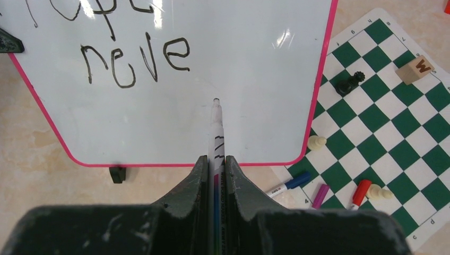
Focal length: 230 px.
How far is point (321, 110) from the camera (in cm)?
37.8
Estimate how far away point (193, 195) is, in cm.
8.1
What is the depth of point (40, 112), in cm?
39.1
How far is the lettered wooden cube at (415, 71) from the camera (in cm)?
36.3
